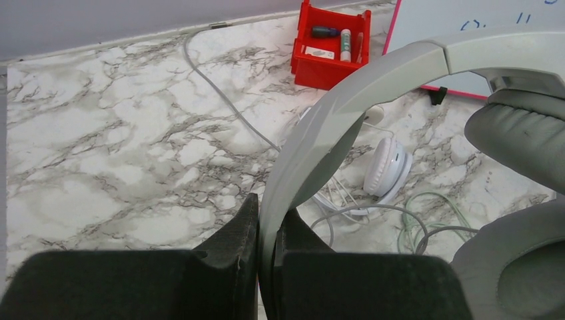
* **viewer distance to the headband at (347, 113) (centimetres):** 9.0
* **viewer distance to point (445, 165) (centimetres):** 49.2
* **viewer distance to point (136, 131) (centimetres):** 45.9
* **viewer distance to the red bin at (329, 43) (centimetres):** 56.7
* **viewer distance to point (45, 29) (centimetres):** 48.0
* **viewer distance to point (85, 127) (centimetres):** 45.4
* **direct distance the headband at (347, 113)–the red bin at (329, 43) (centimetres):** 53.0
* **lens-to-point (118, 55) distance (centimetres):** 51.5
